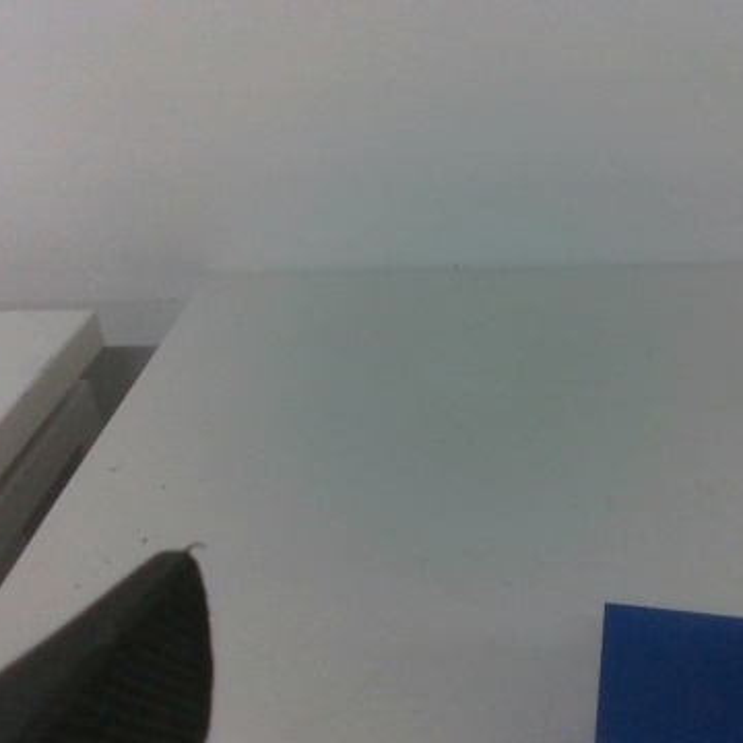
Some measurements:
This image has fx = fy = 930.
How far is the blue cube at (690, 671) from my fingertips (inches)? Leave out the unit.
6.6
